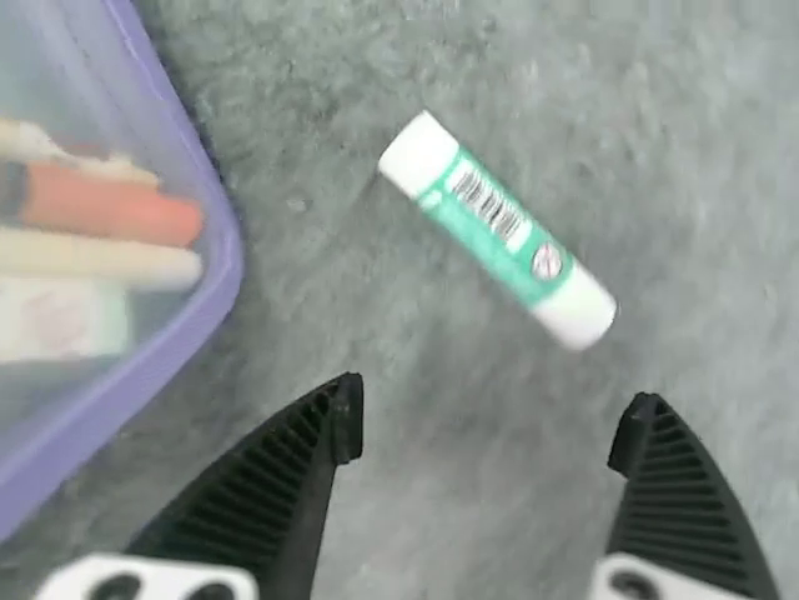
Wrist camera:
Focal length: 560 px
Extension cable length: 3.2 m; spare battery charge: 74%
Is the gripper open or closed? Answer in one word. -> Open
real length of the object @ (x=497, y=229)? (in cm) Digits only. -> 8.4
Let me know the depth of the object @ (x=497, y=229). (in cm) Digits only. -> 15.7
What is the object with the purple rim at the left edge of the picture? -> It is a translucent plastic container with a few items inside.
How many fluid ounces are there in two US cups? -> There are 16 US fluid ounces in two US cups.
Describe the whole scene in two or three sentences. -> A small green and white tube with a barcode lies on a mottled grey surface. To the left is a translucent container with a purple rim, holding an orange item and some pale ones. Two black ridged gripper fingers reach in from the bottom of the view.
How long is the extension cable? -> 3.2 m
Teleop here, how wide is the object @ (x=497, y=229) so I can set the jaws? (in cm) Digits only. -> 2.0
